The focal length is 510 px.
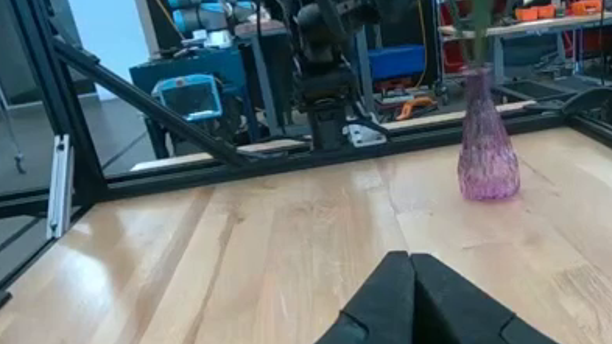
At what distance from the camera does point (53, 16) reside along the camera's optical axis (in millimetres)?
727

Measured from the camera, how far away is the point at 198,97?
278.1 cm

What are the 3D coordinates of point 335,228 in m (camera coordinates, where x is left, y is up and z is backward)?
(-0.035, -0.062, -0.556)

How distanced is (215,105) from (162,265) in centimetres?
229.2

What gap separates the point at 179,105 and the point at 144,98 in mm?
2109

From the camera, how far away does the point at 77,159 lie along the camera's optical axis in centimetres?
76.4

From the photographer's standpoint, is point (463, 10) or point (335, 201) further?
point (335, 201)

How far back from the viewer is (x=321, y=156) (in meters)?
0.763

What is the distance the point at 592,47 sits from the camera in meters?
3.431

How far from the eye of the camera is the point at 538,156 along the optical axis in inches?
25.35

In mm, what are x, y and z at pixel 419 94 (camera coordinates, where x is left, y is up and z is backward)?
(-820, 554, -3547)

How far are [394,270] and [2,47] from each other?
5.196 meters

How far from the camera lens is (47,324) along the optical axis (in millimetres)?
480

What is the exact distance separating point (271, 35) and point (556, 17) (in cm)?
173.8

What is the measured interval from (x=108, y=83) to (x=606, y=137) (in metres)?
0.682

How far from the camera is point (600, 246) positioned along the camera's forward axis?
0.414 meters

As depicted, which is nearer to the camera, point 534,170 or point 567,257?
point 567,257

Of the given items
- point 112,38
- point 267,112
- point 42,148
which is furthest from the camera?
point 112,38

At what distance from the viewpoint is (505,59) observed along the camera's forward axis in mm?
3402

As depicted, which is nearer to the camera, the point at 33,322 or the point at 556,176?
the point at 33,322

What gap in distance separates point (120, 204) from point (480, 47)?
55.3cm

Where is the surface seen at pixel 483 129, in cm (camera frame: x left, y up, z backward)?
(-19.2, 4.5, -52.5)

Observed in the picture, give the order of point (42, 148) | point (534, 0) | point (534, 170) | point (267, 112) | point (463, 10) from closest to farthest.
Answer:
point (463, 10), point (534, 170), point (267, 112), point (534, 0), point (42, 148)
